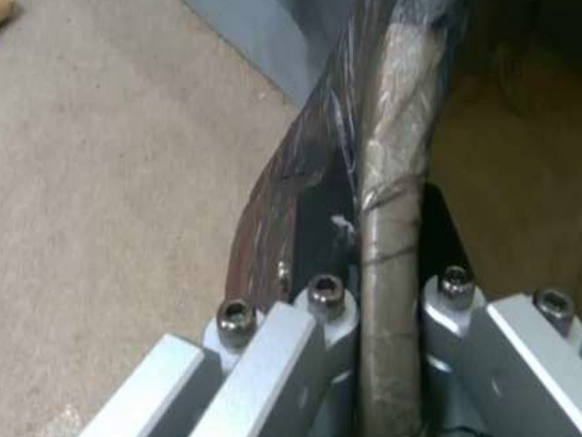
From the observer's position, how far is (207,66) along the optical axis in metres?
0.600

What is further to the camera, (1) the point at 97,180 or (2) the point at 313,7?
(1) the point at 97,180

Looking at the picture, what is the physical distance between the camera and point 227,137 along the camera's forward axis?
53.9 cm

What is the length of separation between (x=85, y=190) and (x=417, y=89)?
48.7 centimetres

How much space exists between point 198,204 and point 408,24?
1.370 ft

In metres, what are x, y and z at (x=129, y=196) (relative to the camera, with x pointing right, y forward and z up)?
(-0.182, 0.503, 0.019)

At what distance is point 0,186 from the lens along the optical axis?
0.509m

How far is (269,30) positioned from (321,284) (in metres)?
0.459

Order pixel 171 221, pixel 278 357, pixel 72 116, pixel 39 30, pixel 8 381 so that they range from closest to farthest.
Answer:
1. pixel 278 357
2. pixel 8 381
3. pixel 171 221
4. pixel 72 116
5. pixel 39 30

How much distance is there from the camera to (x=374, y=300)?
0.293 ft

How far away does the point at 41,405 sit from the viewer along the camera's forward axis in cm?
39.3

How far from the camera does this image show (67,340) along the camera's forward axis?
0.423m

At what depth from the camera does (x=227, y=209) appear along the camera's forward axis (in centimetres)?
49.0

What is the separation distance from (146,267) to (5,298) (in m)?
0.136

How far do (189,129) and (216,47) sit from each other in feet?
0.400

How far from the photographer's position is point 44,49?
0.619m

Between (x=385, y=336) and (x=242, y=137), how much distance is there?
0.465 metres

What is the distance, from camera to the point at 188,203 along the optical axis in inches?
19.51

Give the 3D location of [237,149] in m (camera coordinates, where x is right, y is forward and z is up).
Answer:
(-0.064, 0.530, 0.062)

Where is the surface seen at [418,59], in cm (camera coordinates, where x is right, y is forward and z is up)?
(2.9, 9.6, 2.7)

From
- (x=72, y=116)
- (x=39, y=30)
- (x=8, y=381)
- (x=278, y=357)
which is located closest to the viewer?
(x=278, y=357)

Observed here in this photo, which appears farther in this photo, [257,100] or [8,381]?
[257,100]

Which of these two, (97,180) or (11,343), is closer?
(11,343)
